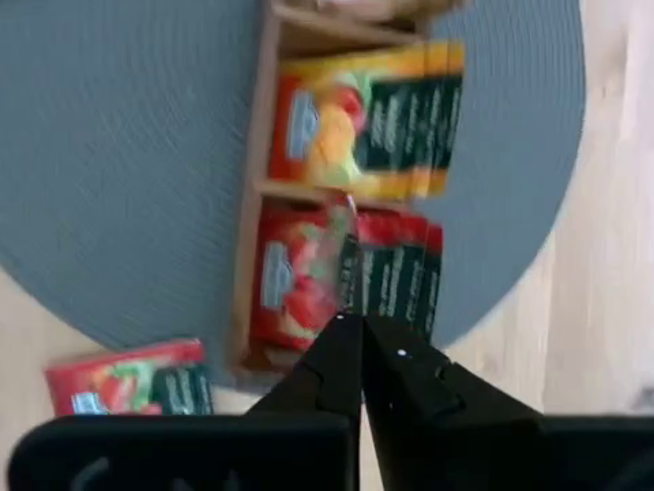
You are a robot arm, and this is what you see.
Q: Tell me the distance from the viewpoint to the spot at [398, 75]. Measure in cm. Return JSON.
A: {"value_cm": 20.1}
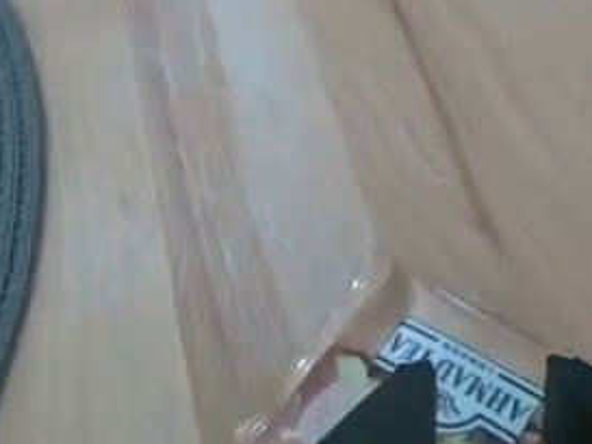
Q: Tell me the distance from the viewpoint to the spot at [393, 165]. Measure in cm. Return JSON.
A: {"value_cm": 16.6}
